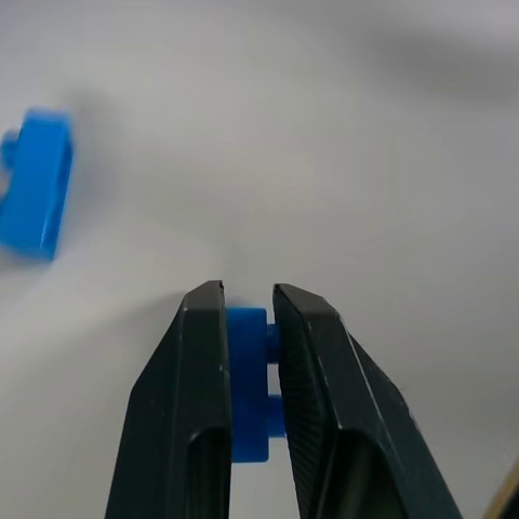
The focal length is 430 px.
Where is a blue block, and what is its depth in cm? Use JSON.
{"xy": [251, 381], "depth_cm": 8.8}
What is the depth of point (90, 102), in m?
0.119
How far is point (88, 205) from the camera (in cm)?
11.3
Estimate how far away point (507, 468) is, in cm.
10.8
